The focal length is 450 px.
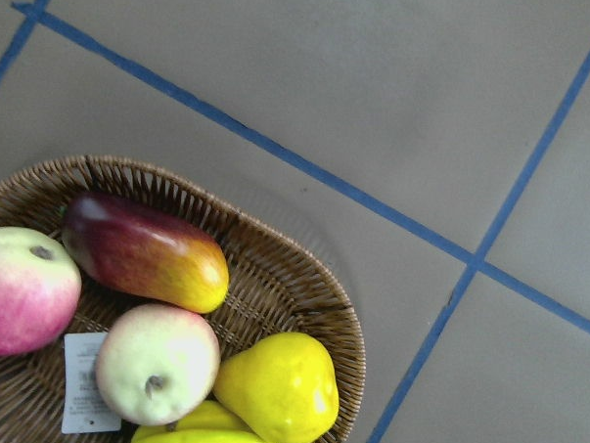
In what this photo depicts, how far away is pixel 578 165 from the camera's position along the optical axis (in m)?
0.390

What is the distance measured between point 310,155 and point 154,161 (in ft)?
0.402

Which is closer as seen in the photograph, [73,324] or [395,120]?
[73,324]

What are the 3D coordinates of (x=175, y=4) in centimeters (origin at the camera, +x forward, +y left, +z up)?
(34.3, 9.1, 16.6)

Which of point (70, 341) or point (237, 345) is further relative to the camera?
point (237, 345)

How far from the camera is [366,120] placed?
1.201 feet

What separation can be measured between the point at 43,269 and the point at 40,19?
191mm

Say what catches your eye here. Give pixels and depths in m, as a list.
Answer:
- banana-coloured yellow pear [279, 388]: 0.296 m

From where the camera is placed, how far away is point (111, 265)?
0.964 feet

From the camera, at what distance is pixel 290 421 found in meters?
0.295

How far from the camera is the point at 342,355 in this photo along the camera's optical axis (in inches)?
13.53

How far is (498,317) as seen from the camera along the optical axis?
391mm

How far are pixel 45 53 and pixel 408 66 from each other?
11.02 inches

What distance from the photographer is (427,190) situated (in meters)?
0.376

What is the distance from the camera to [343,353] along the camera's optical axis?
0.343 metres

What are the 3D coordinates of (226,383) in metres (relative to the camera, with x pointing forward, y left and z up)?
(0.325, 0.049, -0.117)

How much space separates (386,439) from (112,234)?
0.283 metres
